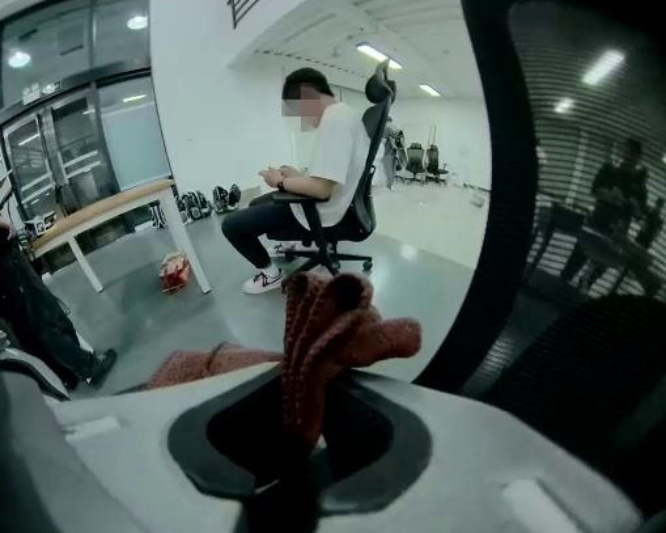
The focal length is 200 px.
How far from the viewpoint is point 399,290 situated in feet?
3.967

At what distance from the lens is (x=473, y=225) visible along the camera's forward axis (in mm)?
2737

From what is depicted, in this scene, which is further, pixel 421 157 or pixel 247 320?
pixel 421 157

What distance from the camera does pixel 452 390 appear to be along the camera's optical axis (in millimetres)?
158

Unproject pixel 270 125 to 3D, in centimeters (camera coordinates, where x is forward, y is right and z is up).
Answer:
(297.4, -105.5, 254.0)

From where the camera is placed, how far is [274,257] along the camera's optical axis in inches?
59.58

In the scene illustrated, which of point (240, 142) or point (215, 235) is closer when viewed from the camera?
point (215, 235)

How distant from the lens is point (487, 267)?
133mm

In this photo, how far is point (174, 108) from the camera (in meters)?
1.835

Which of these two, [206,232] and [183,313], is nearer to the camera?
[183,313]

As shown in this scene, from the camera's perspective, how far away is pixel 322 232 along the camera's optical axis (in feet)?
2.917

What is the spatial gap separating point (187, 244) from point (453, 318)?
154.6 centimetres

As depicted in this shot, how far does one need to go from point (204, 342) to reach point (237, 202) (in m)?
2.313

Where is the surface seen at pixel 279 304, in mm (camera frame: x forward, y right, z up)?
(1111, -310, -223)

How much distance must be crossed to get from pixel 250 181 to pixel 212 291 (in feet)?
8.738

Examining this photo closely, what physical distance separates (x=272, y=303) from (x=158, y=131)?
328.7cm

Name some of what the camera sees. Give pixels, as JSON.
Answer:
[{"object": "cloth", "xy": [327, 309]}, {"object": "mesh backrest", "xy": [592, 191]}, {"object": "white-legged table", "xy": [101, 212]}]

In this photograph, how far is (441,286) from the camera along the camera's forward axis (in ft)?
4.068
